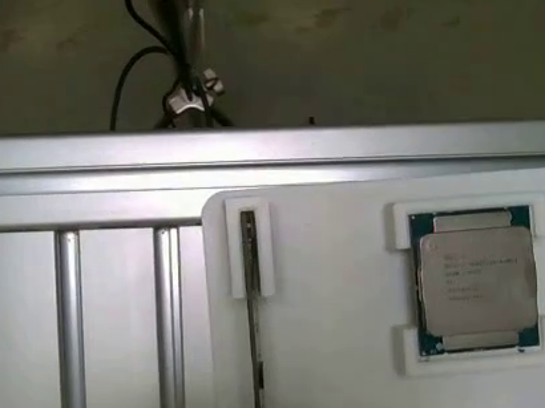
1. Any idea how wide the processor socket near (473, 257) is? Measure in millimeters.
44 mm wide.
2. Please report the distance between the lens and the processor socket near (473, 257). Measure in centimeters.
I'd say 18.8 cm.
